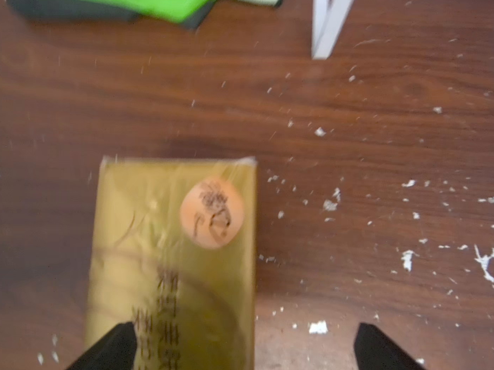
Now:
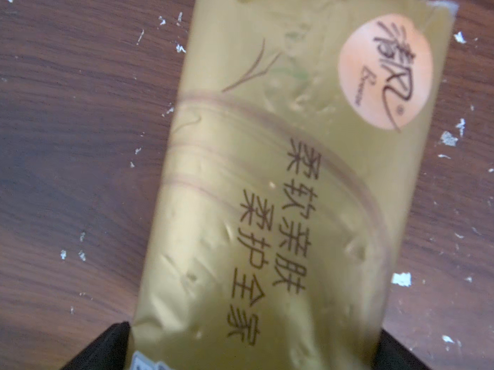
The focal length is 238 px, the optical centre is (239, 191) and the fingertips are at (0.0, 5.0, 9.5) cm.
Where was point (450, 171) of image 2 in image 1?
[337, 229]
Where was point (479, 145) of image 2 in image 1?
[355, 205]
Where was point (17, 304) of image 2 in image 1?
out of view
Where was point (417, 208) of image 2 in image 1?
[317, 265]
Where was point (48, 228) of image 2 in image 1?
[28, 338]
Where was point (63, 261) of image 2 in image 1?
[39, 363]
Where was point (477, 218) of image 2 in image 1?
[369, 263]
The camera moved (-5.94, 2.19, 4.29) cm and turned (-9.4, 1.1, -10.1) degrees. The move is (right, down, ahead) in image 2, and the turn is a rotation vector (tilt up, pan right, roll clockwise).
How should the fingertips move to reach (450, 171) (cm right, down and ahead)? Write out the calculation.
In image 1: (337, 229)
Lens distortion: small
Without the rotation = (337, 229) rotated by (9.4, -1.1, 10.1) degrees = (325, 205)
Disparity in x = 325 - 450 = -125 px
Pixels from centre = 325 - 239 = 86 px
Depth = (focal length * move right - pixels from centre * move ahead) / disparity = (238 * (-5.94) - 86 * 4.29) / (-125) = (-1413.72 - 368.94) / (-125) = -1782.66 / (-125) = 14.3 cm
Right of the camera = (x - centre x) * depth / focal length = (450 - 239) * 14.3 / 238 = 12.7 cm
Down from the camera = (y - centre y) * depth / focal length = (171 - 191) * 14.3 / 238 = -1.2 cm
Offset = (right, down, depth) - fingertips = (12.7, -1.2, 14.3) - (0.0, 5.0, 9.5) = (12.7, -6.2, 4.8) cm
Would the fingertips close on that exact spot? no
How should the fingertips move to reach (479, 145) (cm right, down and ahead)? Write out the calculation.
In image 1: (355, 205)
Lens distortion: small
Without the rotation = (355, 205) rotated by (9.4, -1.1, 10.1) degrees = (348, 186)
Disparity in x = 348 - 479 = -131 px
Pixels from centre = 348 - 239 = 109 px
Depth = (focal length * move right - pixels from centre * move ahead) / disparity = (238 * (-5.94) - 109 * 4.29) / (-131) = (-1413.72 - 467.61) / (-131) = -1881.33 / (-131) = 14.4 cm
Right of the camera = (x - centre x) * depth / focal length = (479 - 239) * 14.4 / 238 = 14.5 cm
Down from the camera = (y - centre y) * depth / focal length = (145 - 191) * 14.4 / 238 = -2.8 cm
Offset = (right, down, depth) - fingertips = (14.5, -2.8, 14.4) - (0.0, 5.0, 9.5) = (14.5, -7.8, 4.9) cm
Would the fingertips close on that exact spot? no
